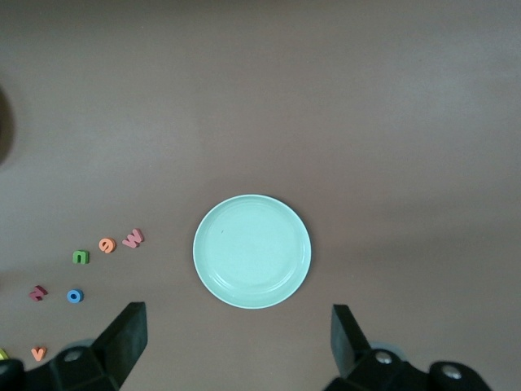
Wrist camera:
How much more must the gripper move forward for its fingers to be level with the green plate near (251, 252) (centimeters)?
37.9cm along the approach axis.
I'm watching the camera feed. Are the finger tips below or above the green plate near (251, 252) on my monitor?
The finger tips appear below the green plate near (251, 252) in the camera image.
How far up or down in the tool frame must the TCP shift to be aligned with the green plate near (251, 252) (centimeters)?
It's 8.1cm down in the gripper's frame.
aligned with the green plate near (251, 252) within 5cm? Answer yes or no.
No
